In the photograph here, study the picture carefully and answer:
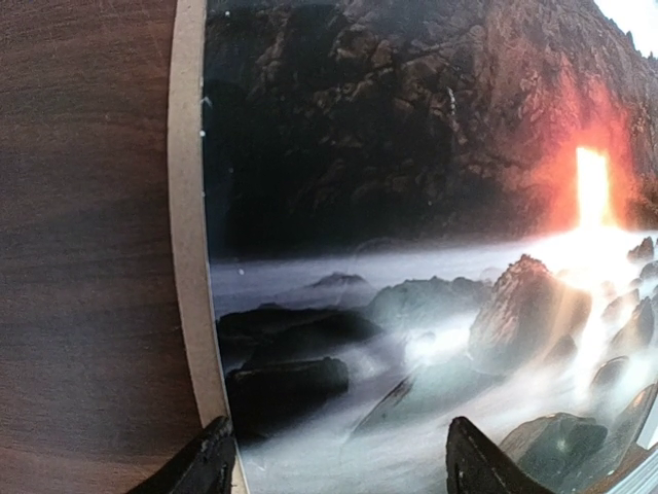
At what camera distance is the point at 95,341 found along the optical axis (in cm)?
7.8

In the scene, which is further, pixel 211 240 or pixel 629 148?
pixel 629 148

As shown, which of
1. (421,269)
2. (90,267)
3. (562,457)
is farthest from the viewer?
(562,457)

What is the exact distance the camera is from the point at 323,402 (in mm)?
100

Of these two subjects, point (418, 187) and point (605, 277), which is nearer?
point (418, 187)

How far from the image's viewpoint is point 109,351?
0.263ft

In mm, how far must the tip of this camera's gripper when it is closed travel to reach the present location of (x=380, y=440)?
24

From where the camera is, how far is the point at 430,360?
0.107 meters

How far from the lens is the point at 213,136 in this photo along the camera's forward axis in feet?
0.257

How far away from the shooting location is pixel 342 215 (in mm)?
91

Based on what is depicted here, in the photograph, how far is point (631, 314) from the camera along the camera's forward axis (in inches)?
5.70

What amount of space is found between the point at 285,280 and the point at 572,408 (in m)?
0.164

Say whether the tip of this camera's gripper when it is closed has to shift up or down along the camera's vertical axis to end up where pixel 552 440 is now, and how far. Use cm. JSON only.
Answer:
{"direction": "down", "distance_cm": 4.5}

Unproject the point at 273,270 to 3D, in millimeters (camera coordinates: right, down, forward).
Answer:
(-16, 3, 89)

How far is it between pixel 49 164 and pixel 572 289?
187 millimetres

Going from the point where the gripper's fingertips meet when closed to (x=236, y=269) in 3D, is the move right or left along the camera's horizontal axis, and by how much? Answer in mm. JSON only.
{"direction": "left", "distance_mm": 27}

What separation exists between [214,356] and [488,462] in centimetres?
7.5

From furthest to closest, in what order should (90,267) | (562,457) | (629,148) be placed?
(562,457) > (629,148) > (90,267)

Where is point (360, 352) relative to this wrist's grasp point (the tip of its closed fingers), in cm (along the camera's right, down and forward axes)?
(0.6, -2.5, 0.7)

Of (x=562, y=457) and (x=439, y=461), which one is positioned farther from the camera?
(x=562, y=457)

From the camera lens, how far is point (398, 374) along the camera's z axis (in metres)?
0.105

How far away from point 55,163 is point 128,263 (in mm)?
35

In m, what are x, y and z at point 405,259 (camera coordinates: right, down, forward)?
(0.019, 0.001, 0.098)

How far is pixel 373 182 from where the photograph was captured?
91 millimetres

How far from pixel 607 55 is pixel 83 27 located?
20.4 centimetres

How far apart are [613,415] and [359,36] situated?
0.258 meters

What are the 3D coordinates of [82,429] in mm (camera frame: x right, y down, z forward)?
(-82, 55, 81)
